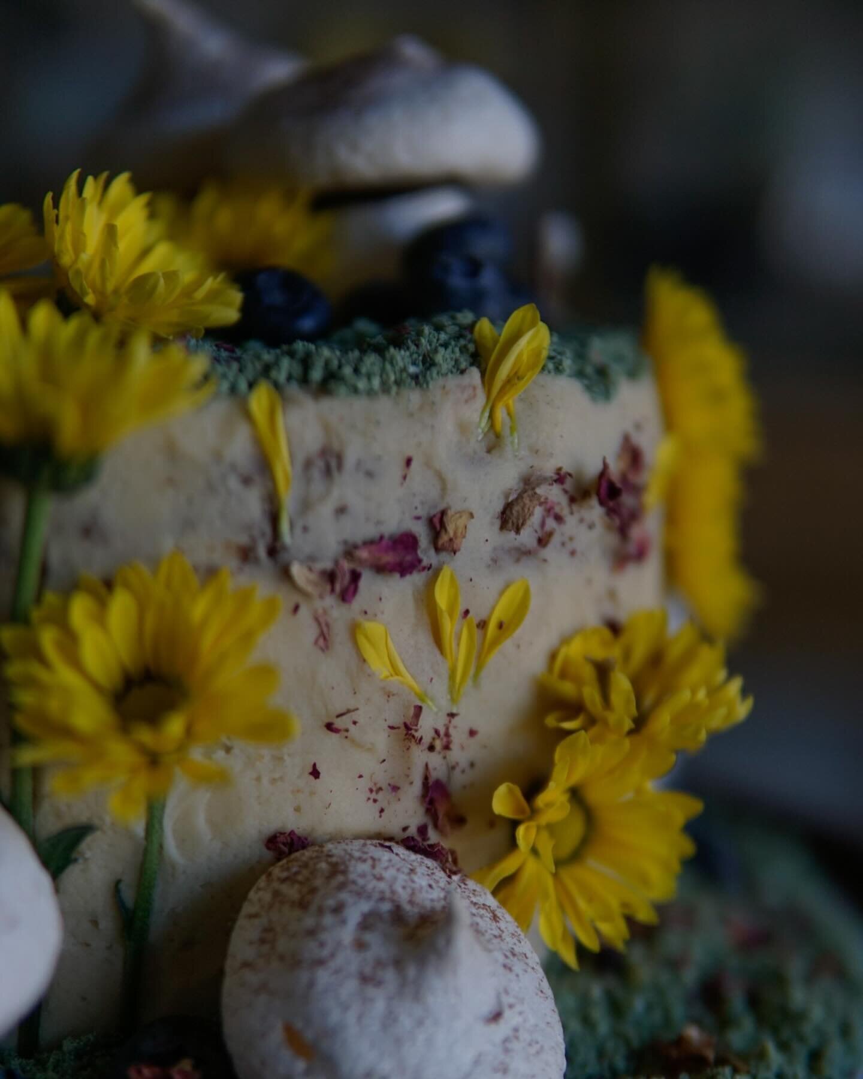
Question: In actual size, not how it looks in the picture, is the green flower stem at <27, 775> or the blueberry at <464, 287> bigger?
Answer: green flower stem

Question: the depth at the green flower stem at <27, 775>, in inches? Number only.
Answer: 7.5

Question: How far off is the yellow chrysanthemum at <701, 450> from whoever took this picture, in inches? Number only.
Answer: 10.3

